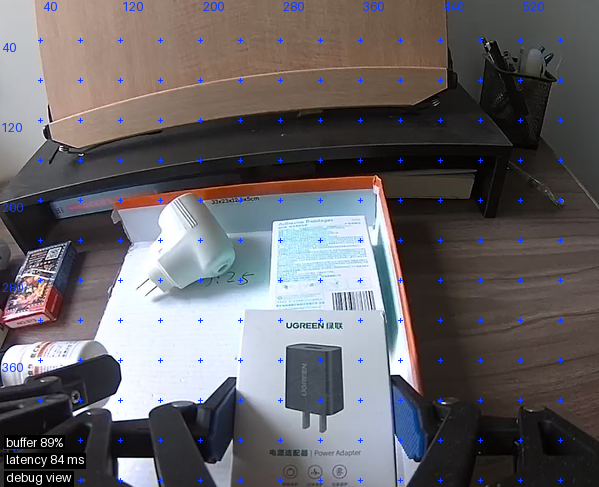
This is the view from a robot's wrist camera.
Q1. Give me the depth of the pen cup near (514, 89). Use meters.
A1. about 0.373 m

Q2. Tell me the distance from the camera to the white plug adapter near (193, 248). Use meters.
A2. about 0.270 m

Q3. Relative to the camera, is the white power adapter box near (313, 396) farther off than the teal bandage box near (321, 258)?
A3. no

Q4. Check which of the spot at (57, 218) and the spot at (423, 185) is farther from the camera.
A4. the spot at (57, 218)

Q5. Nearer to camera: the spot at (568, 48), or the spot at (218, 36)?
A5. the spot at (218, 36)

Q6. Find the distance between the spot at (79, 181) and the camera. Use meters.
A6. about 0.309 m

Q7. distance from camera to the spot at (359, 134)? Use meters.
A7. about 0.301 m

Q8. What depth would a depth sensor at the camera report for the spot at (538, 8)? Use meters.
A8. about 0.366 m

